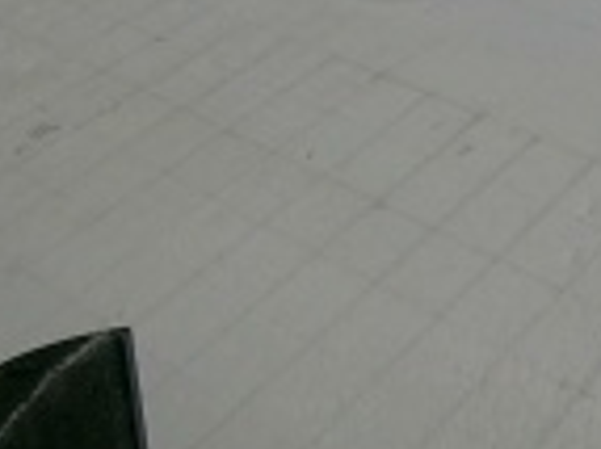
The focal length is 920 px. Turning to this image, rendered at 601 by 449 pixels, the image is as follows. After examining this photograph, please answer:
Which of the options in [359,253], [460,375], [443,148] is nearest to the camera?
[460,375]

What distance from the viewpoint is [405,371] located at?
7.96 inches

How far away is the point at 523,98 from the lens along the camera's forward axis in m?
0.27

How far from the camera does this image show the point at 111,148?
0.934 feet

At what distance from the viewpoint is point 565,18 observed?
0.999 feet

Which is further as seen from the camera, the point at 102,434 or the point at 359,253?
the point at 359,253

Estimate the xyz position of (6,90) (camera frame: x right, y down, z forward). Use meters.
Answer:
(-0.091, -0.041, 0.318)

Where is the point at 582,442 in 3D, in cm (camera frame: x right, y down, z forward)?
(5.8, 4.5, 17.9)

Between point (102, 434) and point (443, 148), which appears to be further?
point (443, 148)

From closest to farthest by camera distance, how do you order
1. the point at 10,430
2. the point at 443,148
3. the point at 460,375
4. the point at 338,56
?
the point at 10,430 → the point at 460,375 → the point at 443,148 → the point at 338,56

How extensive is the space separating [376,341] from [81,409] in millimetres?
128

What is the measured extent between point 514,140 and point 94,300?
121mm

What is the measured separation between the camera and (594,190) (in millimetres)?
238

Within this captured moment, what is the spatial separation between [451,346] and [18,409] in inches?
5.50

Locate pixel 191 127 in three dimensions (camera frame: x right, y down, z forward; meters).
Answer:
(-0.031, -0.028, 0.287)

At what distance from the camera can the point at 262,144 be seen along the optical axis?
0.902 ft

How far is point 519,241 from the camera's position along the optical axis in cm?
22.8

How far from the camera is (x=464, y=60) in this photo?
293 mm

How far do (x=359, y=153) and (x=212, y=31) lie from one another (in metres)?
0.09

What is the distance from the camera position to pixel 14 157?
28.9cm

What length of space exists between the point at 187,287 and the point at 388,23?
130 millimetres

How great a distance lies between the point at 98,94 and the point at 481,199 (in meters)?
0.13

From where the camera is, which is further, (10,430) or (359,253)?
(359,253)
